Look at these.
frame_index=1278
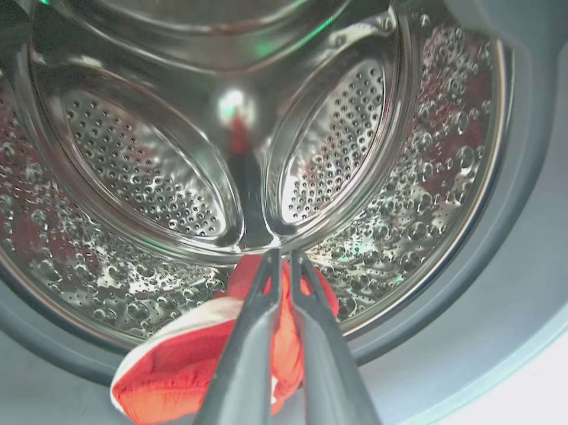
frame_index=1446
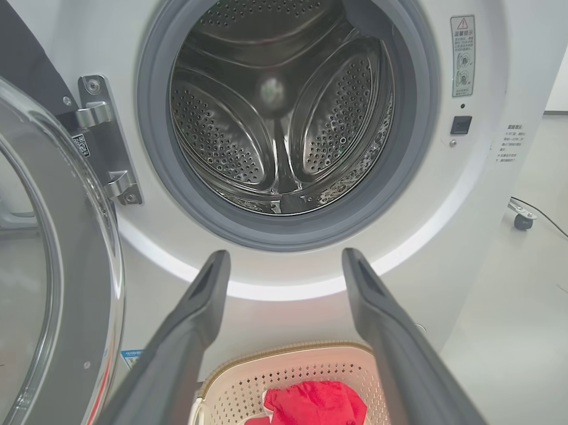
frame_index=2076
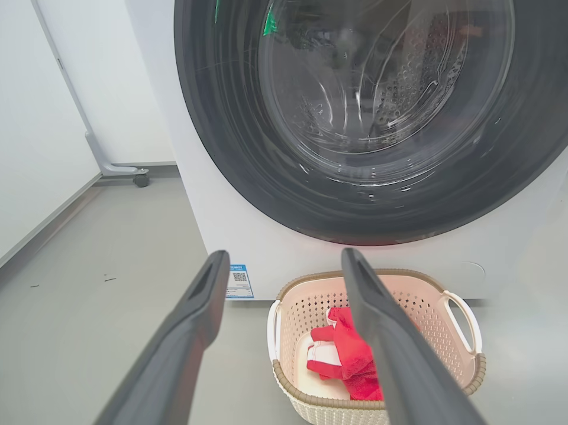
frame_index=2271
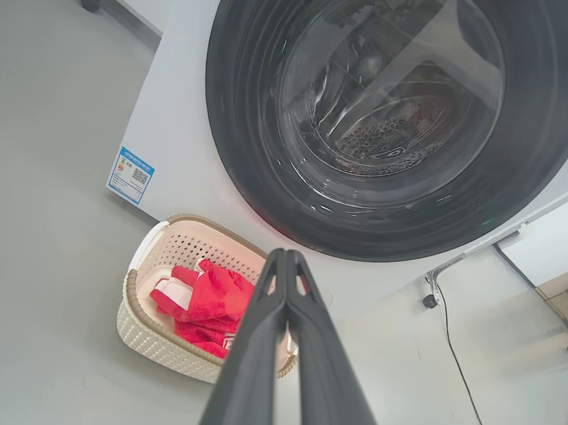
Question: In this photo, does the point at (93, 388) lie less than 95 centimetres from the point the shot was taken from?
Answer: Yes.

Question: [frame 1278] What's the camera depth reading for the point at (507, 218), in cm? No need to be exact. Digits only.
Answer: 14

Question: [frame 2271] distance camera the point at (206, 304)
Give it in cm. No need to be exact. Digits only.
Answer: 43

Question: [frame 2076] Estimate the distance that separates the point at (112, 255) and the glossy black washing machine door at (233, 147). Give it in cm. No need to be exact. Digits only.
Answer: 62

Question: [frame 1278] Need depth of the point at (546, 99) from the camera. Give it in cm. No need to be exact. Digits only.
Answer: 11

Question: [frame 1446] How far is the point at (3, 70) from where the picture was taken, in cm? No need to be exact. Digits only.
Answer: 17

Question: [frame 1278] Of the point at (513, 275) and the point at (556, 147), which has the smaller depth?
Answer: point at (556, 147)

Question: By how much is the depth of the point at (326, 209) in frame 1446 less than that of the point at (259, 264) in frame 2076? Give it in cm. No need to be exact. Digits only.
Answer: 15

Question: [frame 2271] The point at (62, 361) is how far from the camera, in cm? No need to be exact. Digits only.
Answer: 37

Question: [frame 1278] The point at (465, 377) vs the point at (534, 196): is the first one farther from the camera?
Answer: Yes.

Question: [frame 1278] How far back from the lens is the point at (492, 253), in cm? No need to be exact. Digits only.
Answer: 15

